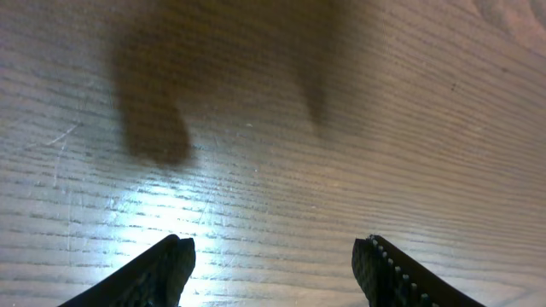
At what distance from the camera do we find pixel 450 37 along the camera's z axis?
141 millimetres

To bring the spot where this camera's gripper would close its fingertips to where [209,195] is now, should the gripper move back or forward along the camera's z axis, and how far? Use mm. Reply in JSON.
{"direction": "forward", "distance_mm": 32}

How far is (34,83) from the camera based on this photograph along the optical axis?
0.305 feet

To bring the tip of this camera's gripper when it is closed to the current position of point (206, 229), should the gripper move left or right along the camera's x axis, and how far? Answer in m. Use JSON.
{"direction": "left", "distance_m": 0.032}

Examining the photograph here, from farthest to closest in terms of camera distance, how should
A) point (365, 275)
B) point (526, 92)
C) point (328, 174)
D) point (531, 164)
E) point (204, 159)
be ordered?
point (531, 164) > point (526, 92) > point (328, 174) > point (204, 159) > point (365, 275)

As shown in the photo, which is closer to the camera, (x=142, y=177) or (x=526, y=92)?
(x=142, y=177)

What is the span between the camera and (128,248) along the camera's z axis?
0.123m

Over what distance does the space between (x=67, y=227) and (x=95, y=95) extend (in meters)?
0.055

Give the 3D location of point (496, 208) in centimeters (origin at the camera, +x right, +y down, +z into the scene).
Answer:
(16.5, 4.1, 20.5)

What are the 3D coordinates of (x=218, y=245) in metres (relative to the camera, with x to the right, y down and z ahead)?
(-0.028, 0.045, 0.137)

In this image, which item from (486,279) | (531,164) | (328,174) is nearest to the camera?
(328,174)

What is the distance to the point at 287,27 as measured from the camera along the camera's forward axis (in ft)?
0.373

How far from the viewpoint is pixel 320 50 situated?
121mm

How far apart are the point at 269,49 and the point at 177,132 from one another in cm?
5.1

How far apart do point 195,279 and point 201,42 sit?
112 mm

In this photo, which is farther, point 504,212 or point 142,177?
point 504,212

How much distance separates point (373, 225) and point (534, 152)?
0.451 ft

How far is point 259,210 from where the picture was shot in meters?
0.138

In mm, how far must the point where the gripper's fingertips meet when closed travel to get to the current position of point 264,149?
49

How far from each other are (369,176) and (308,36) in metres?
0.083

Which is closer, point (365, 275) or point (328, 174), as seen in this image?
point (365, 275)

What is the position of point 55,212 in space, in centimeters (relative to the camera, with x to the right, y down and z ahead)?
(-8.7, 2.3, 10.8)

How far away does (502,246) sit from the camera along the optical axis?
0.741 feet

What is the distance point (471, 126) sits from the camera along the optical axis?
6.61 inches

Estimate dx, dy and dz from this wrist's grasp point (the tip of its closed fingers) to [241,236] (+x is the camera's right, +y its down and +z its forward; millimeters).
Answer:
(-16, 8, 45)

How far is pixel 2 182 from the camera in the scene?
9.9 cm

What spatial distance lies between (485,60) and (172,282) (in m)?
0.189
